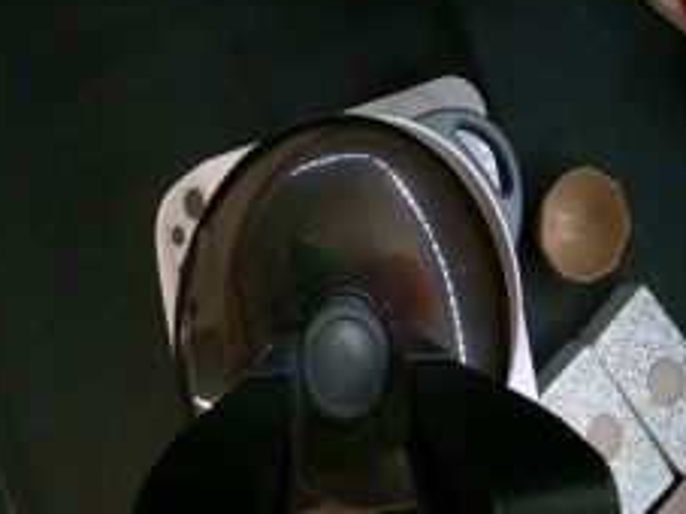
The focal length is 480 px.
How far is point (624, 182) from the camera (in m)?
0.265
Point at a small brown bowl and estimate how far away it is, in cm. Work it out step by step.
Pixel: (581, 234)
Endpoints: (543, 210), (626, 238)
Size in pixels = √((626 - 543)² + (238 - 210)²) = 88 px
Real size ≈ 4.4 cm
Distance = focal length · real size / size in pixels = 480 · 4.4 / 88 = 24.0 cm
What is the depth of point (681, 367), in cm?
25.1
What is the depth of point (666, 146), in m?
0.264
